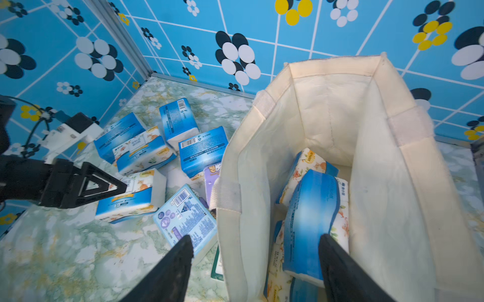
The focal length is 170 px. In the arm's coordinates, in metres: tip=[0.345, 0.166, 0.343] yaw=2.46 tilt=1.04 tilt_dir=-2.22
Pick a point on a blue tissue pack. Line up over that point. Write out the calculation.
Blue tissue pack: at (202, 150)
Spot straight below the gripper: (258, 255)
Offset right in the image ~ -0.150 m
Offset up in the image ~ 0.229 m
Image right, in the arm's axes = (cos(yaw), sin(yaw)) = (cos(2.46), sin(2.46)) = (-0.777, 0.630)
Image up, in the arm's axes = (-sin(yaw), cos(yaw)) = (-0.630, -0.777)
Move = offset right * image right + offset up * image up = -0.150 * (-0.777, 0.630) + 0.229 * (-0.630, -0.777) = (-0.028, -0.272) m
New position = tip + move = (0.345, 0.166) + (-0.028, -0.272) = (0.317, -0.106) m
Length of the move = sqrt((-0.028)**2 + (-0.272)**2) = 0.273 m
Already lined up (within 0.02 m)? 0.273 >= 0.02, so no
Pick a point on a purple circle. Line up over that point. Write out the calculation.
Purple circle: at (165, 221)
Spot straight below the gripper: (258, 255)
Offset right in the image ~ -0.209 m
Offset up in the image ~ 0.064 m
Image right, in the arm's axes = (cos(yaw), sin(yaw)) = (cos(2.46), sin(2.46)) = (-0.777, 0.630)
Image up, in the arm's axes = (-sin(yaw), cos(yaw)) = (-0.630, -0.777)
Move = offset right * image right + offset up * image up = -0.209 * (-0.777, 0.630) + 0.064 * (-0.630, -0.777) = (0.122, -0.181) m
New position = tip + move = (0.345, 0.166) + (0.122, -0.181) = (0.467, -0.015) m
Length of the move = sqrt(0.122**2 + (-0.181)**2) = 0.218 m
Already lined up (within 0.02 m)? 0.218 >= 0.02, so no
